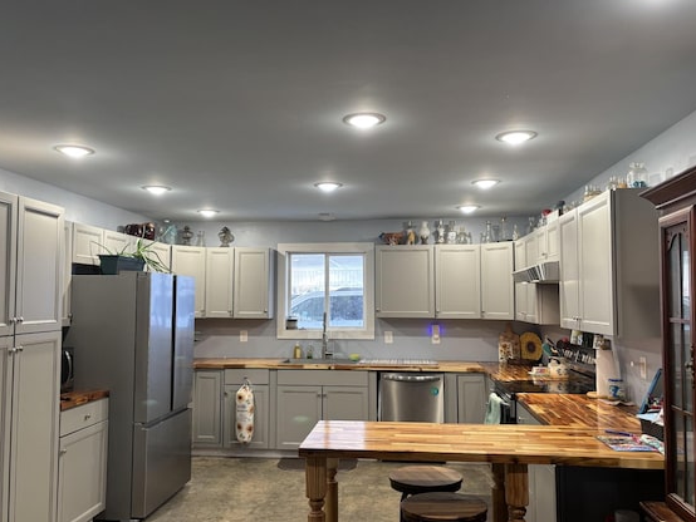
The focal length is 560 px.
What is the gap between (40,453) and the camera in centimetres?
304

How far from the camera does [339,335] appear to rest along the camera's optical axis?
596 centimetres

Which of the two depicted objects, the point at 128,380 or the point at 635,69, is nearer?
the point at 635,69

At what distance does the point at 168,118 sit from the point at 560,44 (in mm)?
1788

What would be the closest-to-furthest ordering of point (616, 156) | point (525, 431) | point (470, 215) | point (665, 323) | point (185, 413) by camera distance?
point (665, 323)
point (525, 431)
point (616, 156)
point (185, 413)
point (470, 215)

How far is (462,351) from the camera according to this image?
5827 mm

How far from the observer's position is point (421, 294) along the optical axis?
563 centimetres

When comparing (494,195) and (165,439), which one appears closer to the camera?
(165,439)

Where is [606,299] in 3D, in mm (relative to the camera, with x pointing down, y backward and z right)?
(199, -2906, 1336)

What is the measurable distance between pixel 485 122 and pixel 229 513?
3.14 m

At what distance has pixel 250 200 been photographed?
4.86 metres

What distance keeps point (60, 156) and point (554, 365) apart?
13.0 feet

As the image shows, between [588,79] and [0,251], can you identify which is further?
[0,251]

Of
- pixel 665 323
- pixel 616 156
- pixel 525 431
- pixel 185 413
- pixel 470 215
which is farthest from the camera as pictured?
pixel 470 215

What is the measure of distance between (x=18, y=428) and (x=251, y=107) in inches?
80.8

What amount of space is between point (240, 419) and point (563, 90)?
13.3 ft

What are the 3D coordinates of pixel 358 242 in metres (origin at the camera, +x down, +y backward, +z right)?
(-0.20, -6.04, 0.11)

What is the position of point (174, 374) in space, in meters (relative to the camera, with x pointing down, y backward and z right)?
(0.86, -4.16, -1.31)

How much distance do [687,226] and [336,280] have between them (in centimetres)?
444

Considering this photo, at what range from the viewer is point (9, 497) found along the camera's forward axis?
2.78m

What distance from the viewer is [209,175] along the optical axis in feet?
12.9

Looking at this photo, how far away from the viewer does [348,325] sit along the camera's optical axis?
6017 mm

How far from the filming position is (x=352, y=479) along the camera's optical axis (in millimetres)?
4695
